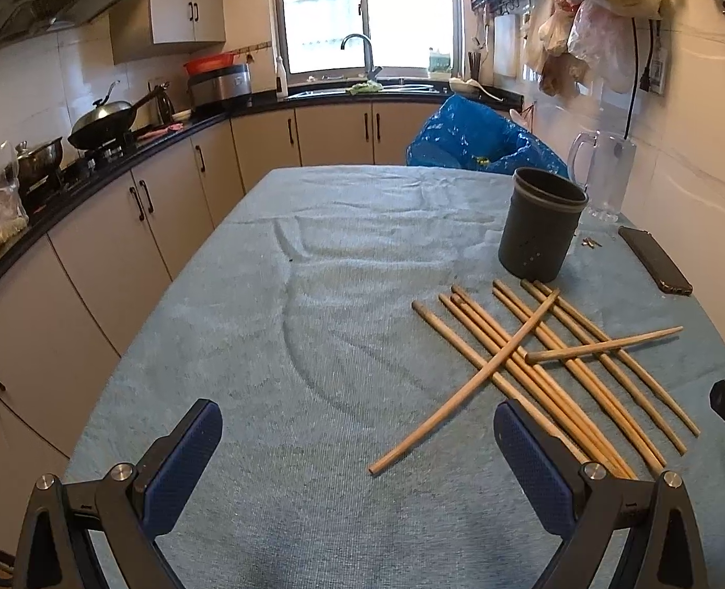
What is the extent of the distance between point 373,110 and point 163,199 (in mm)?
987

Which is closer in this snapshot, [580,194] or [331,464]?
[331,464]

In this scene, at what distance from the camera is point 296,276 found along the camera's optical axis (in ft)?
1.055

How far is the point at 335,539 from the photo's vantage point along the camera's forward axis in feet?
0.455

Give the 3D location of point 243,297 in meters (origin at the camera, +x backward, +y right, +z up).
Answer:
(-0.299, -0.116, -0.002)

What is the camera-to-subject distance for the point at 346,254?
35.0 cm

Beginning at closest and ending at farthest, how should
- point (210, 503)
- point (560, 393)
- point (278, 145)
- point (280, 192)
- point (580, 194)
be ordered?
point (210, 503) < point (560, 393) < point (580, 194) < point (280, 192) < point (278, 145)

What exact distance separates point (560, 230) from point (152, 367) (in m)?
0.393

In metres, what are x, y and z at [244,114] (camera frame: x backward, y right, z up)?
(-1.358, -0.587, 0.914)

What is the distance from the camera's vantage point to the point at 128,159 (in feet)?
2.589

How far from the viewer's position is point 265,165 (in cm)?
154.2

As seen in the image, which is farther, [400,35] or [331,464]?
[400,35]

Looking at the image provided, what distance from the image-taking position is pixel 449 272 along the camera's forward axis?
0.320m

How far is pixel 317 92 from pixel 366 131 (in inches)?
16.88

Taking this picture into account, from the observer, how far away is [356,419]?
20.1 cm

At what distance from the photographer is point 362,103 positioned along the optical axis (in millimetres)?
1298

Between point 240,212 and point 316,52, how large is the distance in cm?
189.0

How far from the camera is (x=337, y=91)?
1.393m

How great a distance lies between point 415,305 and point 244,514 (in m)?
0.213

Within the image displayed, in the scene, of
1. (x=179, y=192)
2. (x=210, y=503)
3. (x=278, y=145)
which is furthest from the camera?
(x=278, y=145)

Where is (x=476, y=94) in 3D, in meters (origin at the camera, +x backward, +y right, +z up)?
(-1.257, 0.545, 0.962)

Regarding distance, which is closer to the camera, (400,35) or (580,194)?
(580,194)

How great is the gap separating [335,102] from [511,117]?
782mm
